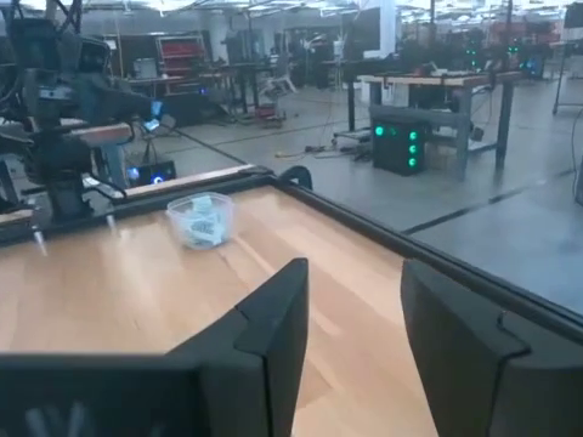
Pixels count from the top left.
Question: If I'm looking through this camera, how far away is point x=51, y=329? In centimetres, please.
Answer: 42.4 centimetres

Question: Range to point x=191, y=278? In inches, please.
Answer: 19.6 inches

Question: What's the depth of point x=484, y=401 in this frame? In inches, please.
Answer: 2.4 inches

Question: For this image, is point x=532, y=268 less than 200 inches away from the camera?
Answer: Yes

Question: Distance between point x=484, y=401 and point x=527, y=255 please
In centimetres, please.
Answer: 233.4 centimetres

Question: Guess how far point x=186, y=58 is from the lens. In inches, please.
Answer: 179.7 inches

